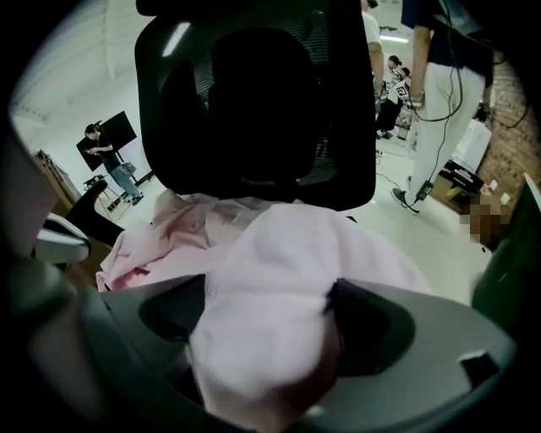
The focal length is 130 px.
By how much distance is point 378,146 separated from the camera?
149.7 cm

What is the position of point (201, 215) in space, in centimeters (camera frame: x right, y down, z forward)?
(-12.9, 0.1, 22.3)

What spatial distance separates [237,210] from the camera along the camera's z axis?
0.233 m

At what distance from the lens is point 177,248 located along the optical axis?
6.58 inches

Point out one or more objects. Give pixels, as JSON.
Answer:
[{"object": "person", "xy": [439, 101]}]

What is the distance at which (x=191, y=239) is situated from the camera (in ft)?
0.589

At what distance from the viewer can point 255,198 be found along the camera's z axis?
268mm

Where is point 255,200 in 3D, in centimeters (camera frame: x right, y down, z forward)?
(-3.0, -2.9, 26.2)

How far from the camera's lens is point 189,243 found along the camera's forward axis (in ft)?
0.575

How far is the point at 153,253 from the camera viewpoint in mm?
149

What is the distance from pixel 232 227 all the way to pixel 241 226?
0.049 feet

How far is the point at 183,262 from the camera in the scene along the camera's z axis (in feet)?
0.463
